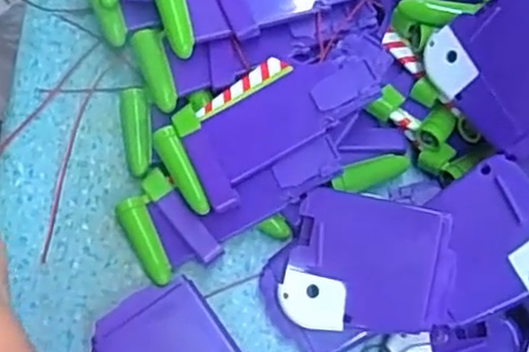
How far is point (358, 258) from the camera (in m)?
0.25
